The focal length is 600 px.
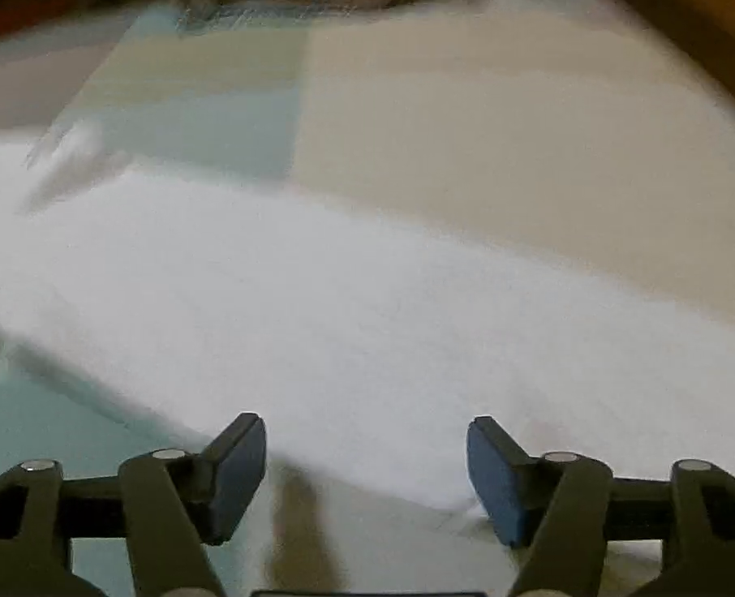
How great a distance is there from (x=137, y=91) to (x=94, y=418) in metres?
0.273

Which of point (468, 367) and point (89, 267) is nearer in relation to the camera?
point (468, 367)

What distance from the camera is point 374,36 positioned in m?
0.427

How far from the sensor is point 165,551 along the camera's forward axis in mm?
68

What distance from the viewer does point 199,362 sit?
0.191 meters

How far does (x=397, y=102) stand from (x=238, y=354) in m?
0.212

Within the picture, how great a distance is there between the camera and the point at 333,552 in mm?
148

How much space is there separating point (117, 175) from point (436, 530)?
237mm

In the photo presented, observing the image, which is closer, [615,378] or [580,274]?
[615,378]

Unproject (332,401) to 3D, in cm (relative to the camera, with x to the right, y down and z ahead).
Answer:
(-1.1, 3.1, 17.9)

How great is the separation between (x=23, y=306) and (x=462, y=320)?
163 mm

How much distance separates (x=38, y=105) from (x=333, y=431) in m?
0.350

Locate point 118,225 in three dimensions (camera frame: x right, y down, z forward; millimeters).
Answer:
(-112, -32, 254)

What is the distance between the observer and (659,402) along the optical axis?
167 millimetres

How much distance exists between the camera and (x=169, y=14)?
1.627ft

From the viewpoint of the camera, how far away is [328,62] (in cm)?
39.4

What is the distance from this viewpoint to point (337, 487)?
16.0cm

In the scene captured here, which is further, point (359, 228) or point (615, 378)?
point (359, 228)

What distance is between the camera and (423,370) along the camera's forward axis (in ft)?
0.607

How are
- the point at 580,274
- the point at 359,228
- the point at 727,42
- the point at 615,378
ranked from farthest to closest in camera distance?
1. the point at 727,42
2. the point at 359,228
3. the point at 580,274
4. the point at 615,378

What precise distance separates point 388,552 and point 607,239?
16.7cm

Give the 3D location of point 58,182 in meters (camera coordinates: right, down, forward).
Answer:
(-0.160, -0.059, 0.279)

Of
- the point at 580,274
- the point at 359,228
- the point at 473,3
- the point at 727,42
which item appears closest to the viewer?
the point at 580,274
